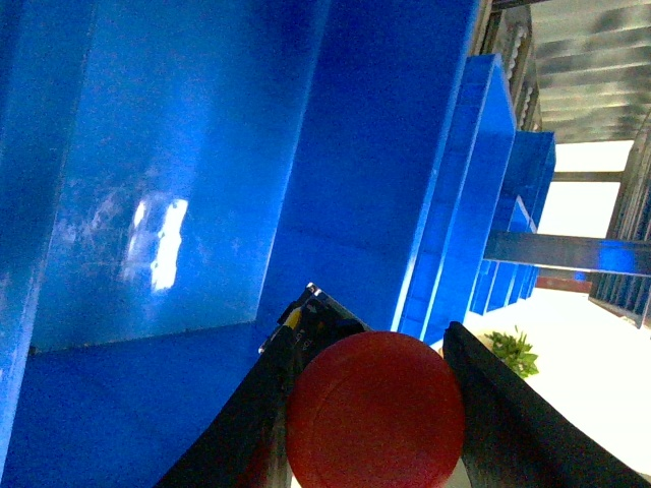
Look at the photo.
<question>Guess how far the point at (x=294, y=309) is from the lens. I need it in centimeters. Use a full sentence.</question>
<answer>The point at (x=294, y=309) appears at a camera distance of 12.0 centimeters.</answer>
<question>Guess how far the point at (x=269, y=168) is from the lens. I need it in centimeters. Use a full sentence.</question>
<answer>The z-distance from the camera to the point at (x=269, y=168) is 43.0 centimeters.</answer>
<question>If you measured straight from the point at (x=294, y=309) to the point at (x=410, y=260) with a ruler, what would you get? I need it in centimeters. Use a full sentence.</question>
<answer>In the real scene, the point at (x=294, y=309) and the point at (x=410, y=260) are separated by 30.9 centimeters, point to point.</answer>
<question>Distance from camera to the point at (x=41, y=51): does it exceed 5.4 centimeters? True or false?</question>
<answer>true</answer>
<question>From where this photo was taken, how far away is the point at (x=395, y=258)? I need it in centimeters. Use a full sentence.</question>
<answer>The depth of the point at (x=395, y=258) is 41.6 centimeters.</answer>
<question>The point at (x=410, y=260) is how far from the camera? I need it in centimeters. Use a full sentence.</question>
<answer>The point at (x=410, y=260) is at a depth of 41.4 centimeters.</answer>
